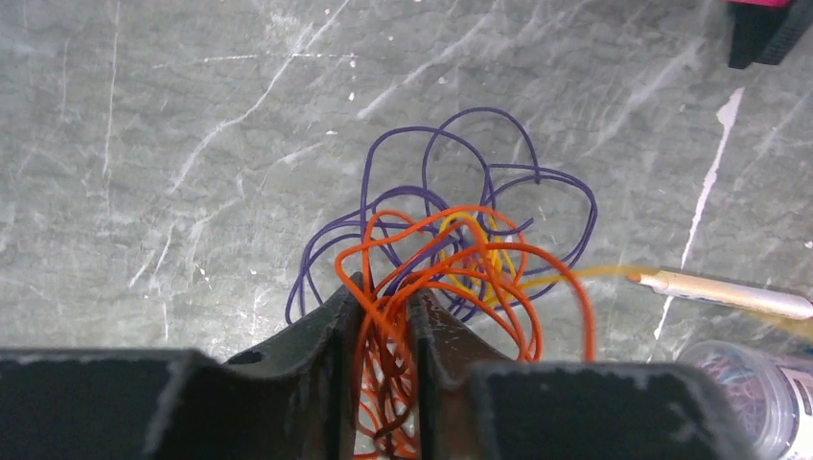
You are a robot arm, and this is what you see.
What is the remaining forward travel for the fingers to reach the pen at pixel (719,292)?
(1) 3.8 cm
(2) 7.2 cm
1
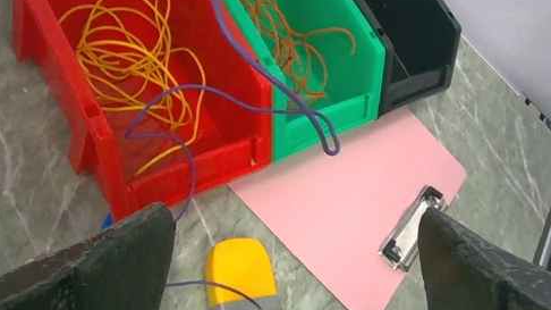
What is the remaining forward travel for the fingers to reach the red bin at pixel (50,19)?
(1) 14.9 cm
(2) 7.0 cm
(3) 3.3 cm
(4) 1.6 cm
1
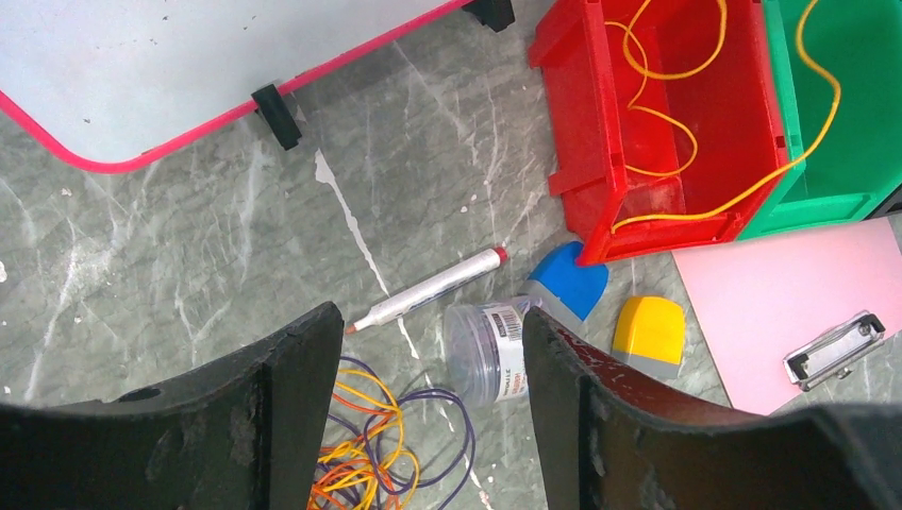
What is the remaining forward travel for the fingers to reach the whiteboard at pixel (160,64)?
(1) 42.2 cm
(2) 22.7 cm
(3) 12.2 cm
3
